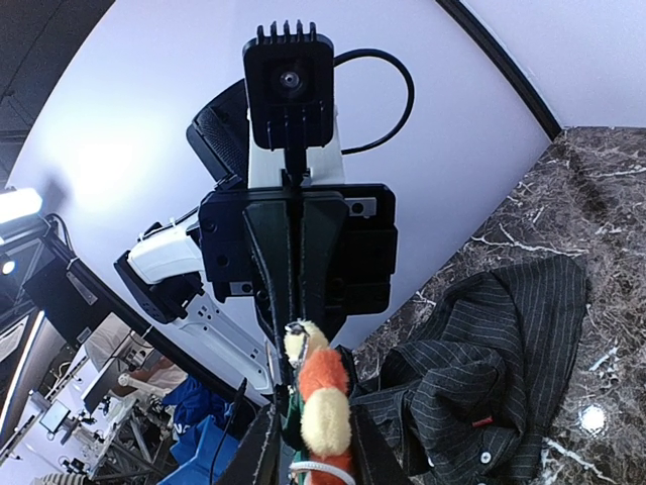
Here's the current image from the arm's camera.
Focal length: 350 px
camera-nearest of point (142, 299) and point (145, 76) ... point (142, 299)
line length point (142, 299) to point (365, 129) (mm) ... 507
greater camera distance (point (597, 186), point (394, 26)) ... point (394, 26)
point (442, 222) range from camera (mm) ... 697
